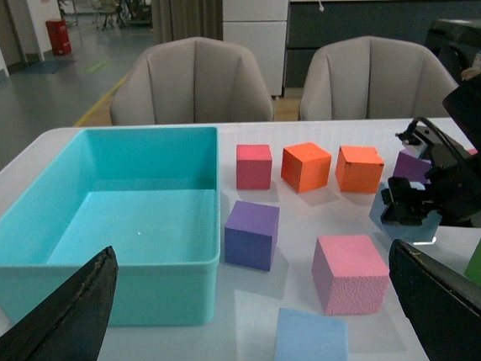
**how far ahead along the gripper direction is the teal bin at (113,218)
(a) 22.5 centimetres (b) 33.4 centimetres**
(b) 33.4 centimetres

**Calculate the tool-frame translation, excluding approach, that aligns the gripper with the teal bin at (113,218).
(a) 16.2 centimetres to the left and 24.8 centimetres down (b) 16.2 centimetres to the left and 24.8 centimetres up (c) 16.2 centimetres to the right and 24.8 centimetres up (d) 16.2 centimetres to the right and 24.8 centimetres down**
(a) 16.2 centimetres to the left and 24.8 centimetres down

